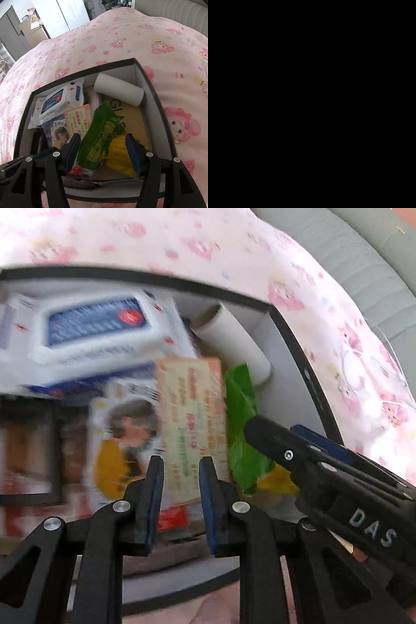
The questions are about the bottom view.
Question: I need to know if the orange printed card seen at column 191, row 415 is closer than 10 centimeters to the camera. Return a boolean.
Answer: false

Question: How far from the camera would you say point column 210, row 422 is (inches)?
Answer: 6.9 inches

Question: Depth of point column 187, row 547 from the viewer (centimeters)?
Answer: 14.3 centimeters

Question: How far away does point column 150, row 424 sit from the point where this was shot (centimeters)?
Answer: 15.4 centimeters

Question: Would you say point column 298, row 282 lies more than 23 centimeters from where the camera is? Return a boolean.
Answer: true

